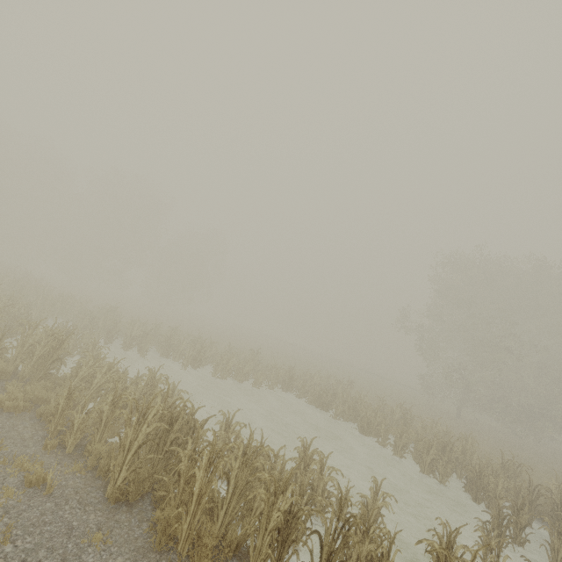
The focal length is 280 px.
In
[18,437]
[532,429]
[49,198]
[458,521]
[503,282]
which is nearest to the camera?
[18,437]

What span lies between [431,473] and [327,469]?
301 inches

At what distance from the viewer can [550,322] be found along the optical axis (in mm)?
25906

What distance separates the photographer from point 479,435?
2341 cm

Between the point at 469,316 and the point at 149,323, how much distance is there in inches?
1165

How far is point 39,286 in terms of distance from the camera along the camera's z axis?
19.1 meters

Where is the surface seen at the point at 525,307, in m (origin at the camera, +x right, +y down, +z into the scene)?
(22.74, 2.49, 26.12)

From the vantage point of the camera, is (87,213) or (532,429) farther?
(87,213)

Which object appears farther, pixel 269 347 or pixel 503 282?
pixel 269 347

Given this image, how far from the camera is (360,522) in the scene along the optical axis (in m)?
4.58

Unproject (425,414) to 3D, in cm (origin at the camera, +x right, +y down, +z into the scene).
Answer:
(1243, 1144, 2417)

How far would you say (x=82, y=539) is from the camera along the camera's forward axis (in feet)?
14.1

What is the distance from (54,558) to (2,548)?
69 cm

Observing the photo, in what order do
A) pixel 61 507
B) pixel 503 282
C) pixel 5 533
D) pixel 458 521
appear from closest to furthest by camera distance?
1. pixel 5 533
2. pixel 61 507
3. pixel 458 521
4. pixel 503 282

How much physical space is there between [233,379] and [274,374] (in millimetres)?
2686

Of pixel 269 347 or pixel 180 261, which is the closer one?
pixel 269 347

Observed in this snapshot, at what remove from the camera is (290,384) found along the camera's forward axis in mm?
19078

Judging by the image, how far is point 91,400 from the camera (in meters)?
8.58

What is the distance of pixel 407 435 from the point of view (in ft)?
44.7

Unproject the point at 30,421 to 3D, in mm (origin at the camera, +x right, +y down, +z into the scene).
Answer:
(-6144, 3433, 6887)
